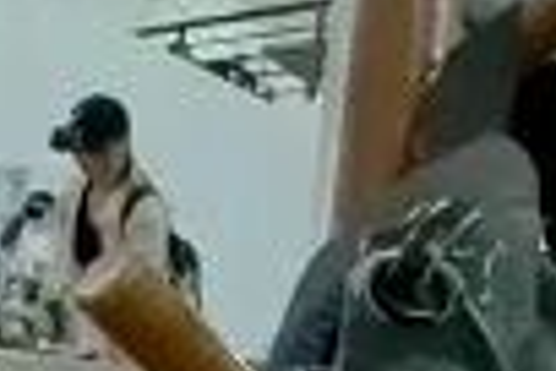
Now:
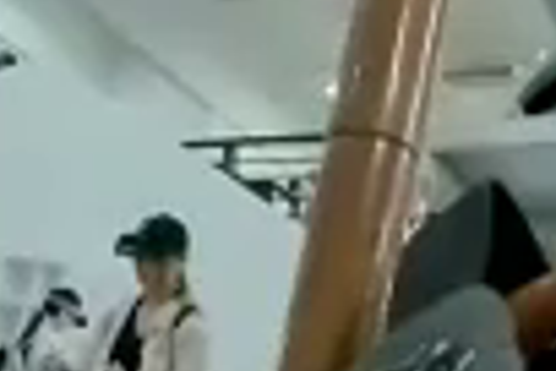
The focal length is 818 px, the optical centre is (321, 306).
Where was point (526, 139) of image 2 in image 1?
out of view
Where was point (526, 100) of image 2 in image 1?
out of view
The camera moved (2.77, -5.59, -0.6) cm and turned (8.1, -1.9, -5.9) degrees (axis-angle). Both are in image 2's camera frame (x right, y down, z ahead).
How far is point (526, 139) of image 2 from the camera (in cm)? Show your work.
Match in image 1: out of view, so can't triangulate
Depth ~ 66.0 cm
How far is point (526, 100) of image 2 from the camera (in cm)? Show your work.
Match in image 1: out of view, so can't triangulate
Depth ~ 74.6 cm
